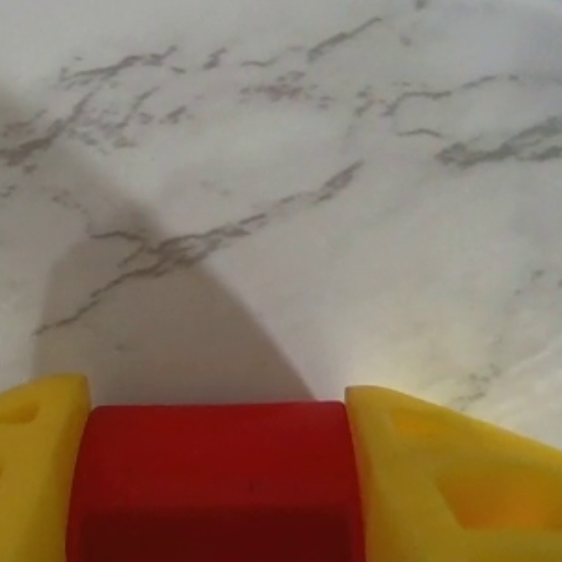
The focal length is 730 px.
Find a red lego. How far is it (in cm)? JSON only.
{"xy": [211, 533], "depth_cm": 7.8}
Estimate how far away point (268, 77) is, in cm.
9.1
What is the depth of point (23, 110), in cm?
9.3
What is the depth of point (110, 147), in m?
0.093
